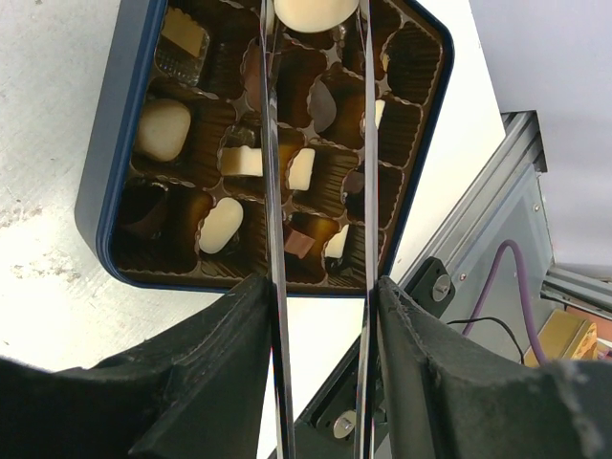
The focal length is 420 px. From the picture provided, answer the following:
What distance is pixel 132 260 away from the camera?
197 mm

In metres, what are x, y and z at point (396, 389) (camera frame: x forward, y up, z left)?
(0.089, -0.035, -0.020)

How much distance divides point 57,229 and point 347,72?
0.177 metres

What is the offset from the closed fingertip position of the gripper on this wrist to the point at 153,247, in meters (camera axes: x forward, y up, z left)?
(0.069, 0.010, 0.084)

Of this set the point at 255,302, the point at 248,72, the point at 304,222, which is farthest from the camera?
the point at 304,222

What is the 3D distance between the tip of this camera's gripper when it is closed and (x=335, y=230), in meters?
0.115

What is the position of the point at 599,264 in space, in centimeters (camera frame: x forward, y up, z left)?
(57.9, -5.2, -43.5)

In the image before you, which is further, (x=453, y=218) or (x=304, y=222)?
(x=453, y=218)

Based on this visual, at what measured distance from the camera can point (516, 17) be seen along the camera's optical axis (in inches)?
15.16

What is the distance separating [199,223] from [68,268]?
7.3cm

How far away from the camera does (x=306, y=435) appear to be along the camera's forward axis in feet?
1.185

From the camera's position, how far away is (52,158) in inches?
8.07

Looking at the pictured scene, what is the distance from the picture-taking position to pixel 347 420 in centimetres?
38.4

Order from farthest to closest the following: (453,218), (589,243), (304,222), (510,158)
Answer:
(589,243)
(510,158)
(453,218)
(304,222)

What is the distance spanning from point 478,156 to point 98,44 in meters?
0.350

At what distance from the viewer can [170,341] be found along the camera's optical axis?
3.40 inches

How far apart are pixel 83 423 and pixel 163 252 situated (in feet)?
0.578

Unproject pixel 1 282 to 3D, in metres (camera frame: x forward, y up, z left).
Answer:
(0.206, -0.025, 0.145)

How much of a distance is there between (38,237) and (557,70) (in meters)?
0.465

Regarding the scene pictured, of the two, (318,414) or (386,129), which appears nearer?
(386,129)

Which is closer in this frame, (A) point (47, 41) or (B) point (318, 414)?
(A) point (47, 41)

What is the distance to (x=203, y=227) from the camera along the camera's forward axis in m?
0.229

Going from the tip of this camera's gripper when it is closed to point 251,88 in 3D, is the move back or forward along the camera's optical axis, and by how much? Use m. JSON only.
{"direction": "forward", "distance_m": 0.057}

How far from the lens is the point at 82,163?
8.37 inches

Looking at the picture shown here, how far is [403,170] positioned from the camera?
280 mm

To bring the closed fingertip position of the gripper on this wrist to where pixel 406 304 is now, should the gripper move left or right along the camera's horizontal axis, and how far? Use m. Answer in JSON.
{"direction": "right", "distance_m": 0.021}

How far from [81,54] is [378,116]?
0.168 meters
